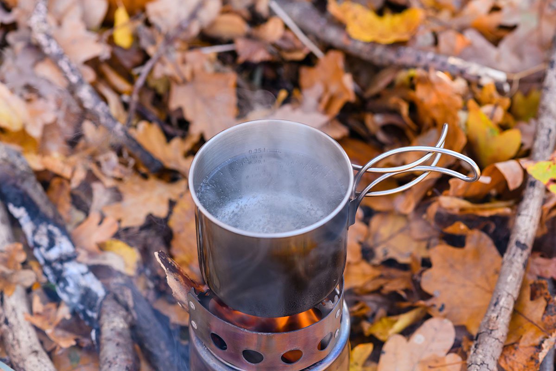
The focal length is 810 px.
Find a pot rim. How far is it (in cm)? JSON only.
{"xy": [277, 234], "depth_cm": 43.4}
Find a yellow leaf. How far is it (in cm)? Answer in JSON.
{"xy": [489, 138], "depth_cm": 64.8}
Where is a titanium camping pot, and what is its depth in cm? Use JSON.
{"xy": [282, 212], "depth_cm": 48.4}
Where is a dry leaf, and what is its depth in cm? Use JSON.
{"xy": [463, 279], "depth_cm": 60.4}
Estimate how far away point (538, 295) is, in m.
0.574
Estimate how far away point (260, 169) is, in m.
0.496
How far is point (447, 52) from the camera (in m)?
0.733
